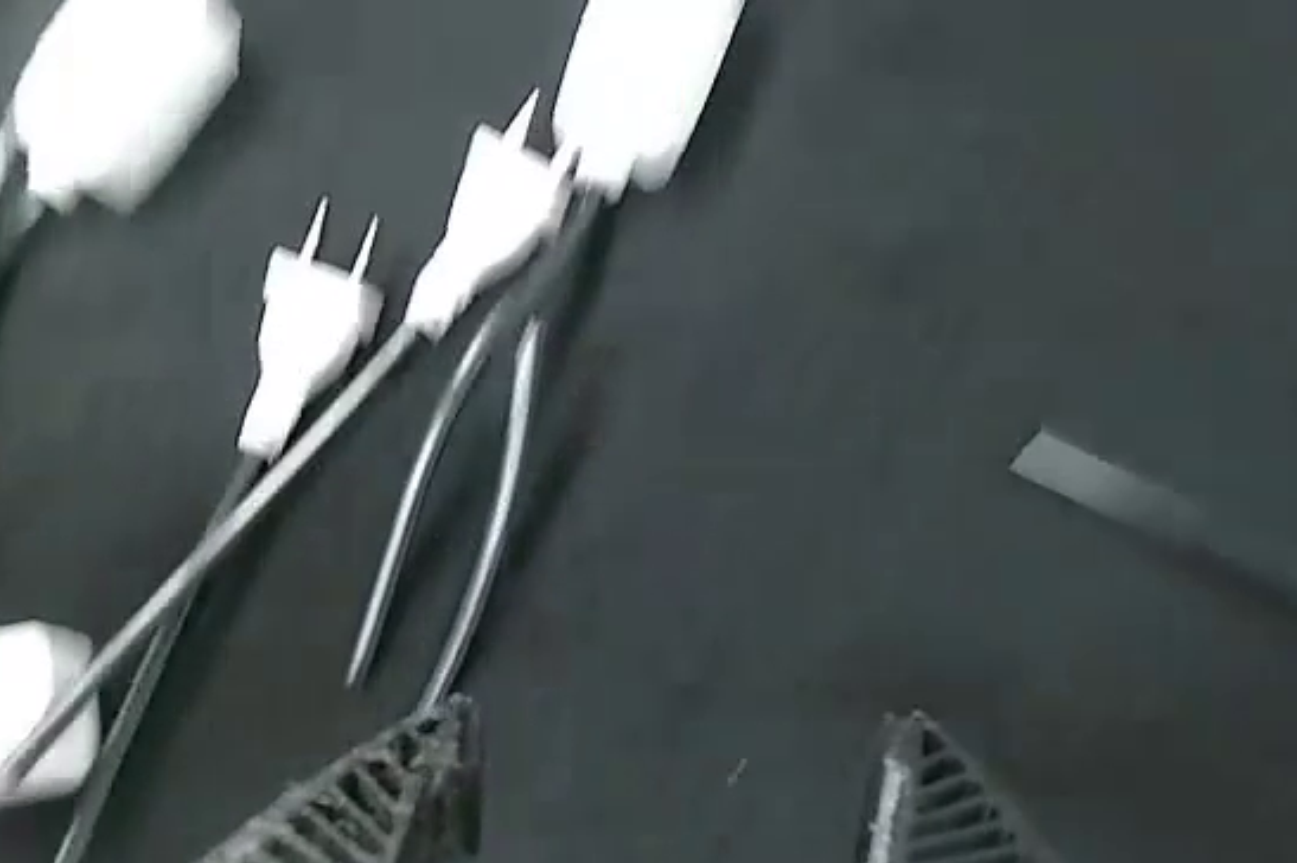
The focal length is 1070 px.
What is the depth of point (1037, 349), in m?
0.211
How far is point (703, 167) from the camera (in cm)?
22.6
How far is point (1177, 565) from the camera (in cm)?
20.2
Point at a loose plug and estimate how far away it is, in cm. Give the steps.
Pixel: (309, 321)
Edges: (261, 323), (371, 341)
Span in pixels = √((371 − 261)² + (341 − 323)²) = 111 px
Actual span ≈ 2.3 cm
Distance = focal length × actual span / span in pixels = 1070 × 2.3 / 111 = 22.2 cm
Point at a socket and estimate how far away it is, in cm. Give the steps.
Pixel: (639, 72)
Edges: (568, 65), (703, 110)
Span in pixels = √((703 − 568)² + (110 − 65)²) = 142 px
Actual span ≈ 3.0 cm
Distance = focal length × actual span / span in pixels = 1070 × 3.0 / 142 = 22.6 cm
